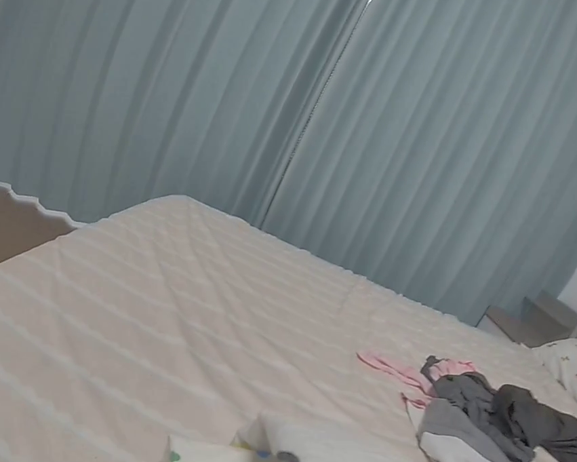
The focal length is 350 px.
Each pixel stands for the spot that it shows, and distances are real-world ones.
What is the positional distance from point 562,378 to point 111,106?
7.201 ft

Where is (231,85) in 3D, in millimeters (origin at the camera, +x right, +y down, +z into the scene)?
(-245, -606, 1417)

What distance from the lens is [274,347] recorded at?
65.7 cm

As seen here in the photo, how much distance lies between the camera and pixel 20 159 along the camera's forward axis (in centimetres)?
153.1

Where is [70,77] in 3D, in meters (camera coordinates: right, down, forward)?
(-1.005, -0.701, 1.421)

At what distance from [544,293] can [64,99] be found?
2.68 m

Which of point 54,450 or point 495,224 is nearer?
point 54,450

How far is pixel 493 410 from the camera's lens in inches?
22.47

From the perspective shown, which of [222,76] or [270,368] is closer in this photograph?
[270,368]

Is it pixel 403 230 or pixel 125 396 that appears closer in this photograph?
pixel 125 396

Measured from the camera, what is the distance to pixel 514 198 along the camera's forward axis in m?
1.49

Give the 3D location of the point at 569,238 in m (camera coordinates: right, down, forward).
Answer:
(1.514, 0.023, 1.539)

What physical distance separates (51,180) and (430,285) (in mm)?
1921

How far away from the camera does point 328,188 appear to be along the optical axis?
151.4 centimetres

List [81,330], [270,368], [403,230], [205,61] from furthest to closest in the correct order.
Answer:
[403,230]
[205,61]
[270,368]
[81,330]

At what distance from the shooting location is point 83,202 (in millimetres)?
1578

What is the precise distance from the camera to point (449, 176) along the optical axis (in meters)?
1.48

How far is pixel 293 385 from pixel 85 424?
337 mm

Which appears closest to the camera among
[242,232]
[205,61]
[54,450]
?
[54,450]

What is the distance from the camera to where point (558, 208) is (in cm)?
149.7

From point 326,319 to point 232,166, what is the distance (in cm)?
87.3

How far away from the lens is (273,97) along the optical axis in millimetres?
1418

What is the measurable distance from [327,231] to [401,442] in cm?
110.5
